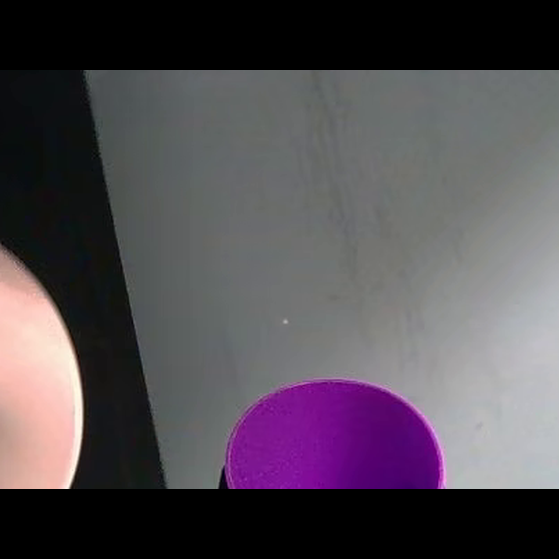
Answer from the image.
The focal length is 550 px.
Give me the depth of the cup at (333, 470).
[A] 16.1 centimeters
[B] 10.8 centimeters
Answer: A
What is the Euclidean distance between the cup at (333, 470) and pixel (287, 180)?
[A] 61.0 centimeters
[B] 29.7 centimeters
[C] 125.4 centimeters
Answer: A
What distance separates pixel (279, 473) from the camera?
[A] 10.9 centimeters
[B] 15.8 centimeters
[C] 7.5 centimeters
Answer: B
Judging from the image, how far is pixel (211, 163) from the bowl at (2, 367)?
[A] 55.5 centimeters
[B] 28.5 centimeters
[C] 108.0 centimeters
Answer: A
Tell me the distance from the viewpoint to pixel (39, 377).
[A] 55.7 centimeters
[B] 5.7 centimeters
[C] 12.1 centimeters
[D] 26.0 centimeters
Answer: D
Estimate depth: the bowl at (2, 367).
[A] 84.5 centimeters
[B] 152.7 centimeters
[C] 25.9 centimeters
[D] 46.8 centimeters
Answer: C
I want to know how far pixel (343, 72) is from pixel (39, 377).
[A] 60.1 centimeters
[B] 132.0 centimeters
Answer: A
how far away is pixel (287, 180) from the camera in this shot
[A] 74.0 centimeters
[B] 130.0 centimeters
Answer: A
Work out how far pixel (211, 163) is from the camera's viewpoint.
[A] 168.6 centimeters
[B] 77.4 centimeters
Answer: B
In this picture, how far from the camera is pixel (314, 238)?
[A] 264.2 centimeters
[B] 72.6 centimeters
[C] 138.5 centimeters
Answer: B
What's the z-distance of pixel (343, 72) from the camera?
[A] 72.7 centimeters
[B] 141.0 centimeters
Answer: A
